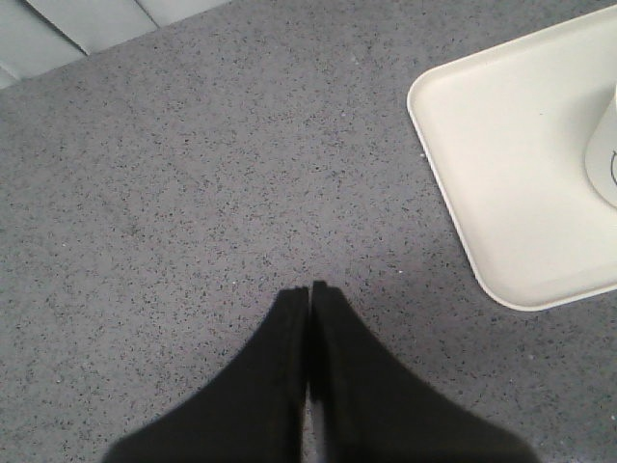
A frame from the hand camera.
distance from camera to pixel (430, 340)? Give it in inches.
13.7

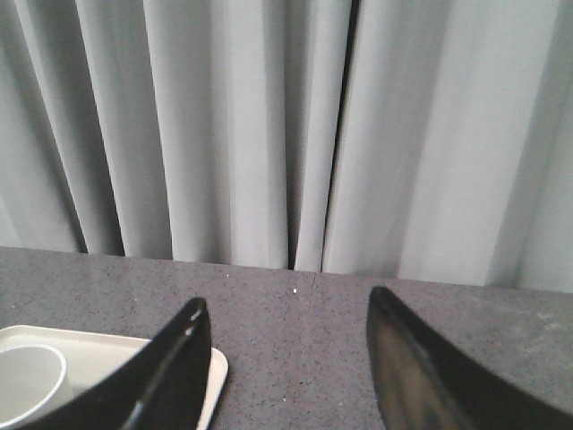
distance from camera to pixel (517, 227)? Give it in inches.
24.1

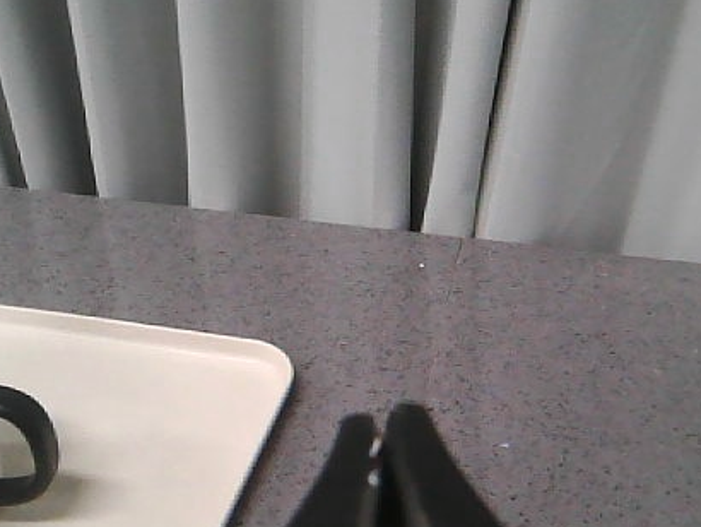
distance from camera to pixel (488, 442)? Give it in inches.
18.3

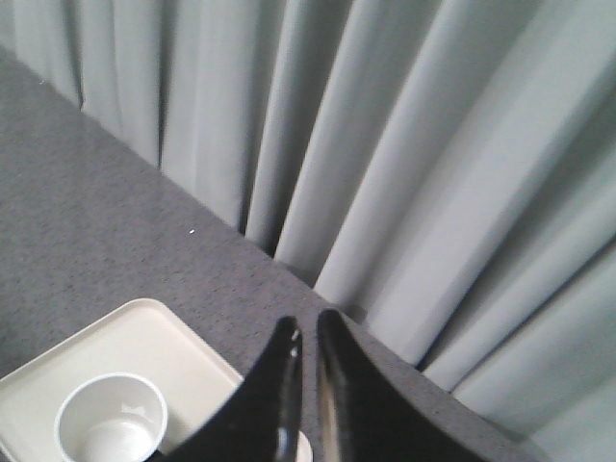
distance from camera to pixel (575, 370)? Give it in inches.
21.4

